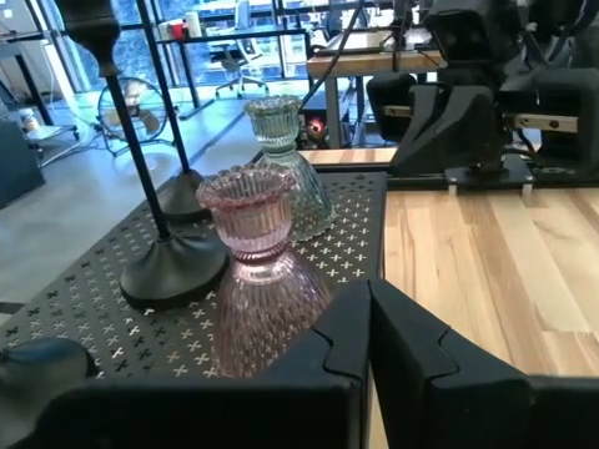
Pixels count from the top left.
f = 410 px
(1) I'd like the distance from the camera to the point at <548, 110>.
Solution: 237 millimeters
(2) The point at <291, 321> is how far from the point at <548, 110>?
Solution: 202 millimeters
(3) Has the point at <291, 321> got more than 90 millimeters of space between it and the camera? Yes or no?
Solution: yes
(4) Depth-wise, the point at <53, 165> or the point at <60, 304>: which comes first?
Solution: the point at <60, 304>
(5) For this image, determine the depth of the point at <280, 309>.
Solution: 183 millimeters
(6) Which one is more in the foreground, the point at <302, 322> or the point at <43, 278>?
Solution: the point at <302, 322>
